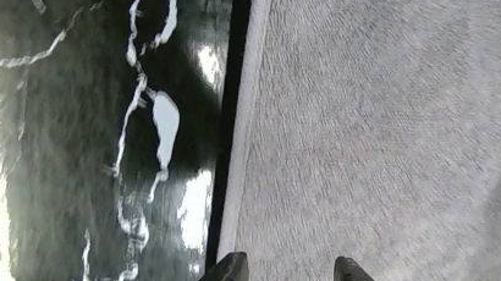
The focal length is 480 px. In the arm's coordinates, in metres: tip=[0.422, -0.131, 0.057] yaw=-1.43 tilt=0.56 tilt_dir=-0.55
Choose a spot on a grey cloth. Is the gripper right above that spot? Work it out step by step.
Grey cloth: at (461, 114)
Spot straight below the gripper: (247, 204)
Error right in the image ≈ 0.096 m
Error up in the image ≈ 0.029 m
Image right, in the arm's axes = (cos(yaw), sin(yaw)) = (cos(-1.43), sin(-1.43)) = (0.140, -0.990)
Image up, in the arm's axes = (-sin(yaw), cos(yaw)) = (0.990, 0.140)
Move = error right × image right + error up × image up = 0.096 × (0.140, -0.990) + 0.029 × (0.990, 0.140) = (0.042, -0.091) m
Target = tip + move = (0.422, -0.131) + (0.042, -0.091) = (0.464, -0.222) m
Length of the move = √(0.042² + (-0.091)²) = 0.100 m
Lined up (within 0.02 m)? 0.100 ≥ 0.02, so no
